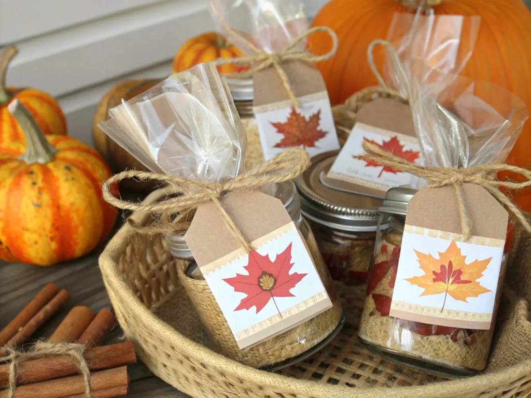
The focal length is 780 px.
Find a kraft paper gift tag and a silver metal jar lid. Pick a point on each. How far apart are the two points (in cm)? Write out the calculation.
Kraft paper gift tag: at (259, 271), depth ~ 43.7 cm
Silver metal jar lid: at (334, 200), depth ~ 53.4 cm
Offset in the image plane ~ 6.5 cm
Depth offset = 53.4 - 43.7 = 9.7 cm
Distance = sqrt(offset in the image plane**2 + depth offset**2) = sqrt(6.5**2 + 9.7**2) = 11.7 cm
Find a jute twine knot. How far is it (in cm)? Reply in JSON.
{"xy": [205, 193], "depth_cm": 43.9}
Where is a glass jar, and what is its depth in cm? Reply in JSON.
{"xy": [409, 332], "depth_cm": 44.9}
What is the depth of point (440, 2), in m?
0.65
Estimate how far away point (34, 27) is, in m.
0.69
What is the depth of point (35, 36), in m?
0.70
